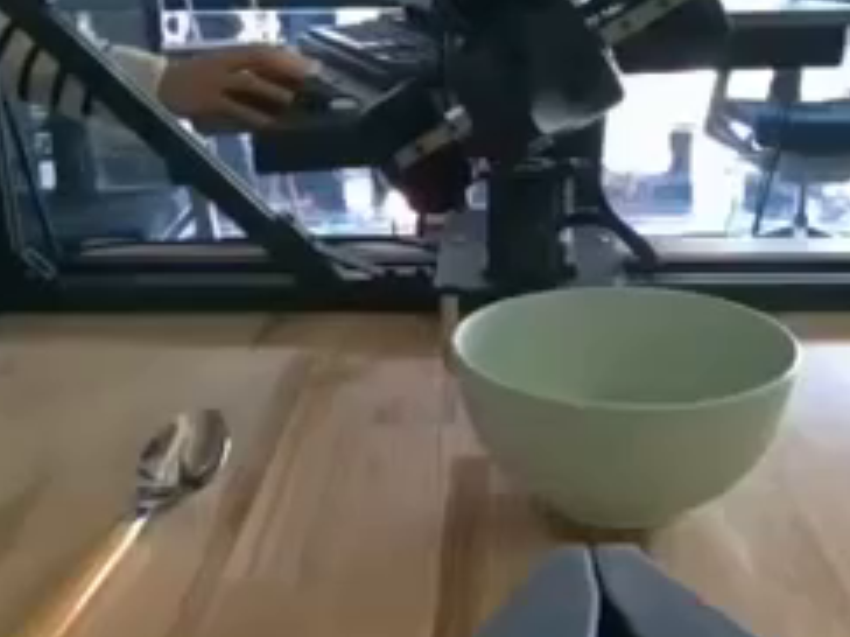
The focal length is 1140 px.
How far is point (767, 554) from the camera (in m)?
0.486
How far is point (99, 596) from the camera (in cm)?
45.4
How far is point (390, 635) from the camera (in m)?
0.432
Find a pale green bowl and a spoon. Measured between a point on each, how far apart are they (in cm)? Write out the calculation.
Pale green bowl: pixel (624, 379), depth ≈ 55.4 cm
Spoon: pixel (187, 449), depth ≈ 57.3 cm
Difference across the image ≈ 22.0 cm
Depth difference = 57.3 − 55.4 = 1.9 cm
Straight-line distance = √(difference across the image² + depth difference²) = √(22.0² + 1.9²) = 22.1 cm
